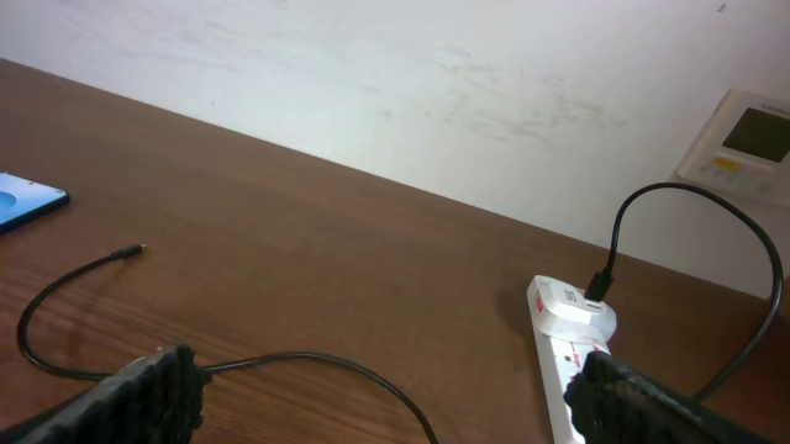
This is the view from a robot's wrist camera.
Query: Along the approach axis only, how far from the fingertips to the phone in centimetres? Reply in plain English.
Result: 26.1 centimetres ahead.
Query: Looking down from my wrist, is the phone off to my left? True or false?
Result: true
